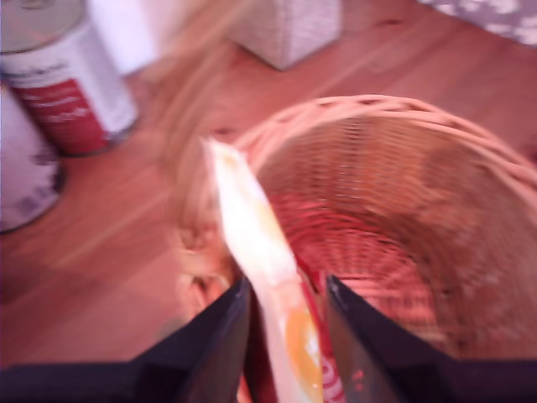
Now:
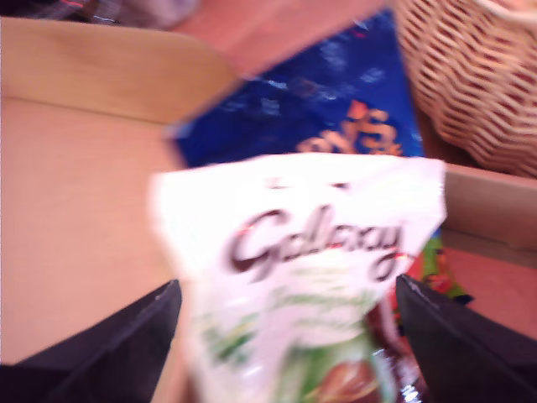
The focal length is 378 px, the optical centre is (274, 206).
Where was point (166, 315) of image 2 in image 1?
on the gripper
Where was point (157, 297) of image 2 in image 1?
on the gripper
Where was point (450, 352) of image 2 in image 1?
on the gripper
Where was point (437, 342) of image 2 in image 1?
on the gripper
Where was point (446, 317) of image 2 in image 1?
on the gripper
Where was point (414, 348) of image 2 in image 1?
on the gripper
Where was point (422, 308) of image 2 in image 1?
on the gripper
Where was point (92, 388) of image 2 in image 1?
on the gripper
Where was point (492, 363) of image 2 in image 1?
on the gripper
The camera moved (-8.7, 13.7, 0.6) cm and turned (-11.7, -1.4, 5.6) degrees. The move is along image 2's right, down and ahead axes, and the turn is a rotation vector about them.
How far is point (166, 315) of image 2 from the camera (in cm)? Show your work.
In image 1: it moves with the camera, so can't triangulate
Depth ≈ 11.8 cm
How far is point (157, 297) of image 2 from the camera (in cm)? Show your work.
In image 1: it moves with the camera, so can't triangulate
Depth ≈ 11.5 cm
